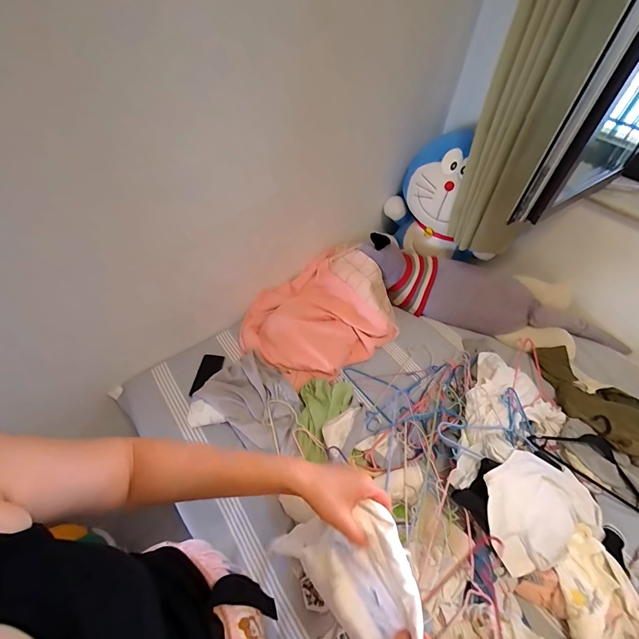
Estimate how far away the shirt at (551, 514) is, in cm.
82.7
